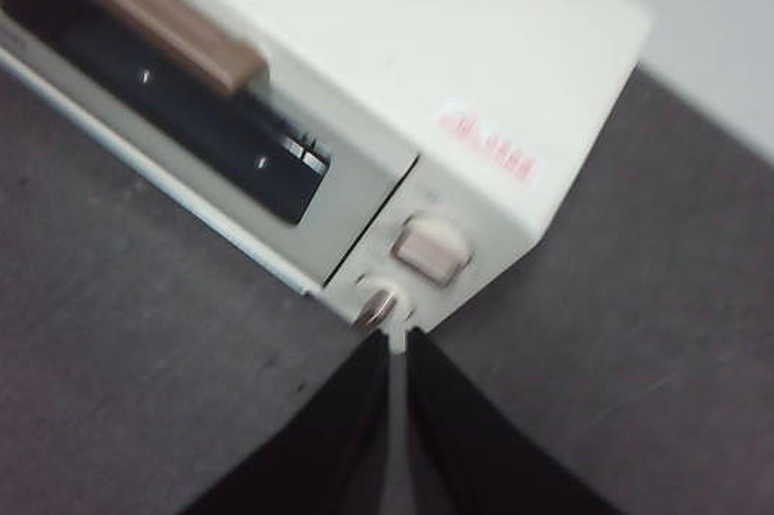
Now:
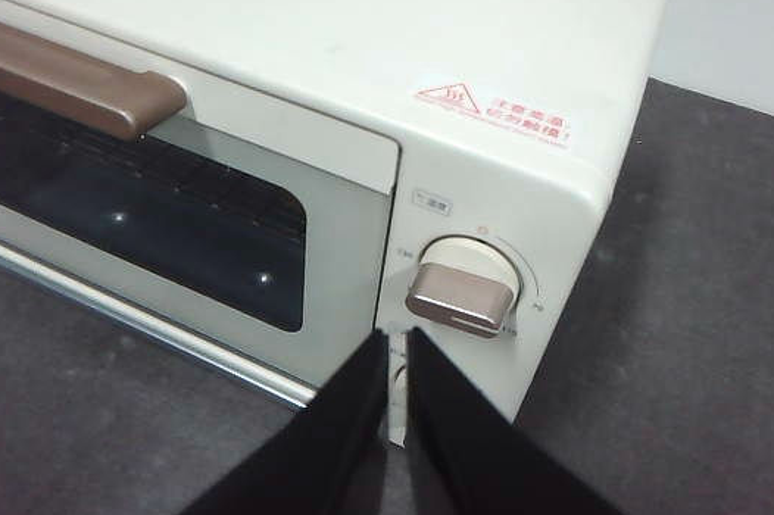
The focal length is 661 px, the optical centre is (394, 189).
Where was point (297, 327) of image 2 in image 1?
[293, 223]
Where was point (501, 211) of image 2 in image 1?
[471, 217]
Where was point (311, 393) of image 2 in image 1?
[286, 266]
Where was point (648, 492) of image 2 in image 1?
[502, 381]
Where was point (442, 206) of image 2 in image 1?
[433, 199]
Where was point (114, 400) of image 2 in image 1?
[128, 232]
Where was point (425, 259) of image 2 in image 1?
[410, 224]
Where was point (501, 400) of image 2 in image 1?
[427, 316]
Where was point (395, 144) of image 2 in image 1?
[414, 154]
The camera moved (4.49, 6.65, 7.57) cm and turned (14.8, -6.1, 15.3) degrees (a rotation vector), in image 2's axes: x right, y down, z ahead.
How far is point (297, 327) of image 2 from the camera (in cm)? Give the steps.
In image 1: (293, 223)
Lens distortion: small
Corrected for the turn = (293, 223) rotated by (-14.8, 6.1, -15.3) degrees = (397, 415)
Parallax in x = 397 - 297 = 100 px
Pixels from centre = 397 - 394 = 3 px
Depth = (focal length * move right - pixels from centre * move ahead) / parallax = (661 * 4.49 - 3 * 7.57) / 100 = (2967.89 - 22.71) / 100 = 2945.18 / 100 = 29.5 cm
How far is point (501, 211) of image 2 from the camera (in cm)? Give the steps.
In image 1: (471, 217)
Lens distortion: small
Corrected for the turn = (471, 217) rotated by (-14.8, 6.1, -15.3) degrees = (576, 361)
Parallax in y = 361 - 211 = 150 px
Pixels from centre = 361 - 189 = 172 px
Depth = (focal length * move down - pixels from centre * move ahead) / parallax = (661 * 6.65 - 172 * 7.57) / 150 = (4395.65 - 1302.04) / 150 = 3093.61 / 150 = 20.6 cm
